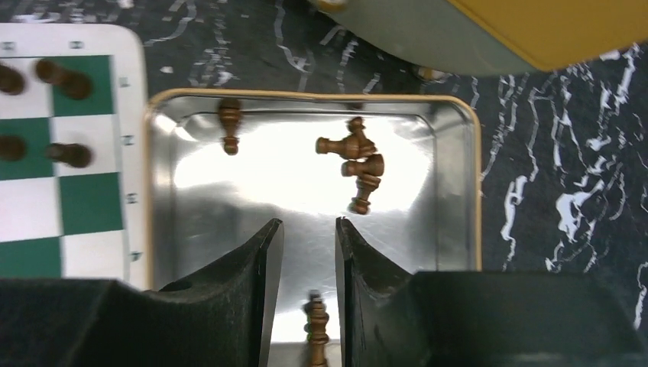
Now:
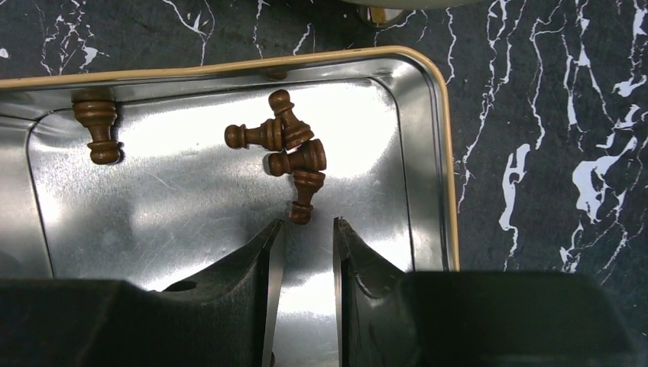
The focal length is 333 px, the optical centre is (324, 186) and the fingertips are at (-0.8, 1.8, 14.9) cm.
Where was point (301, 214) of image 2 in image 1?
[364, 207]
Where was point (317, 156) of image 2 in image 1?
[378, 165]
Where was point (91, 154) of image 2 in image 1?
[224, 145]
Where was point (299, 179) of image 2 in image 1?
[364, 180]
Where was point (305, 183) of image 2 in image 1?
[368, 183]
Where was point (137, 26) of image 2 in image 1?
[260, 61]
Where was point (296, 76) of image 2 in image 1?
[371, 108]
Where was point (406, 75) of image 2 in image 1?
[448, 116]
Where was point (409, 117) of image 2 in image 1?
[445, 146]
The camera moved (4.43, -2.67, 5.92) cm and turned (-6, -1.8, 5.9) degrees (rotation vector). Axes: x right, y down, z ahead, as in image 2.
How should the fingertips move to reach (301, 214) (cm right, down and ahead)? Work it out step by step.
Same point in image 1: (364, 207)
Lens distortion: small
With the camera's turn undone = (364, 207) rotated by (6, 1.8, -5.9) degrees = (375, 167)
Shift in x = 375 - 301 = 74 px
Pixels from centre = 375 - 324 = 51 px
Depth = (focal length * move right - pixels from centre * move ahead) / shift = (333 * 4.43 - 51 * 5.92) / 74 = (1475.19 - 301.92) / 74 = 1173.27 / 74 = 15.9 cm
Right of the camera = (x - centre x) * depth / focal length = (301 - 324) * 15.9 / 333 = -1.1 cm
Down from the camera = (y - centre y) * depth / focal length = (214 - 186) * 15.9 / 333 = 1.3 cm
Offset = (right, down, depth) - fingertips = (-1.1, 1.3, 15.9) - (-0.8, 1.8, 14.9) = (-0.3, -0.5, 1.0) cm
Would the fingertips close on that exact spot? maybe
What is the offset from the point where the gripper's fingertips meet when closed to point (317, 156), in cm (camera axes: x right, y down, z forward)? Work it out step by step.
Same point in image 1: (378, 165)
Lens distortion: small
With the camera's turn undone = (378, 165) rotated by (6, 1.8, -5.9) degrees = (385, 123)
Shift in x = 385 - 317 = 68 px
Pixels from centre = 385 - 324 = 61 px
Depth = (focal length * move right - pixels from centre * move ahead) / shift = (333 * 4.43 - 61 * 5.92) / 68 = (1475.19 - 361.12) / 68 = 1114.07 / 68 = 16.4 cm
Right of the camera = (x - centre x) * depth / focal length = (317 - 324) * 16.4 / 333 = -0.3 cm
Down from the camera = (y - centre y) * depth / focal length = (156 - 186) * 16.4 / 333 = -1.5 cm
Offset = (right, down, depth) - fingertips = (-0.3, -1.5, 16.4) - (-0.8, 1.8, 14.9) = (0.5, -3.3, 1.5) cm
Would the fingertips close on that exact spot? no
